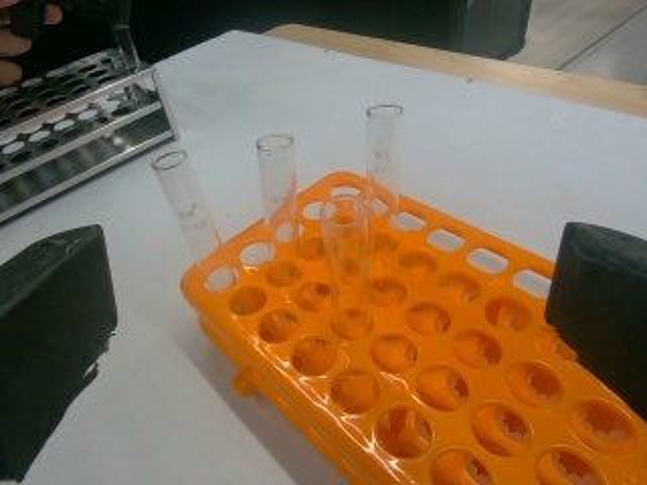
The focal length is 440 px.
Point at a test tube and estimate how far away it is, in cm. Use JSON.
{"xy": [172, 166], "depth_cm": 17.4}
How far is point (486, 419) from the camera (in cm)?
15.1
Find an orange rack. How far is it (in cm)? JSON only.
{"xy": [449, 397], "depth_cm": 15.9}
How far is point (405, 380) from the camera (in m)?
0.163
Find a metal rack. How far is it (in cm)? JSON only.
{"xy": [39, 156], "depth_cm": 36.3}
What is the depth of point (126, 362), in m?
0.249
